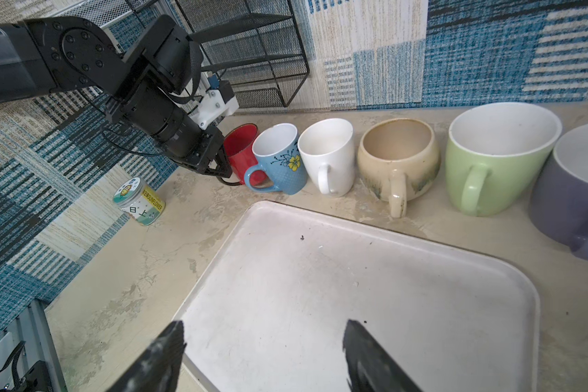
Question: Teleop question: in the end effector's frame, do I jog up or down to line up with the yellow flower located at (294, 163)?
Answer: Down.

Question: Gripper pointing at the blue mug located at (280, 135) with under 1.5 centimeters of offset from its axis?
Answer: No.

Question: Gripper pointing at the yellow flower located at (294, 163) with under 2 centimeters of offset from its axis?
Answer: No.

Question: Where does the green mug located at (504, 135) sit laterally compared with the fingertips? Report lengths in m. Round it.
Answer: Right 0.27 meters.

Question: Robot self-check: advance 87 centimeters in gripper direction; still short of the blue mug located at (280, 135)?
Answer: No.

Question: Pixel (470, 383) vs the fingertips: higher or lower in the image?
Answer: Lower.

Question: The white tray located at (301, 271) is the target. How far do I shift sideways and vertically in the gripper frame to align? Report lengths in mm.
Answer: Right 52 millimeters, then down 145 millimeters.

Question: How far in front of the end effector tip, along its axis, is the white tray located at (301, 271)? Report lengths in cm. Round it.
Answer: 20 centimeters.

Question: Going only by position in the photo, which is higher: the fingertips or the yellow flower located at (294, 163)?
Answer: The yellow flower located at (294, 163).

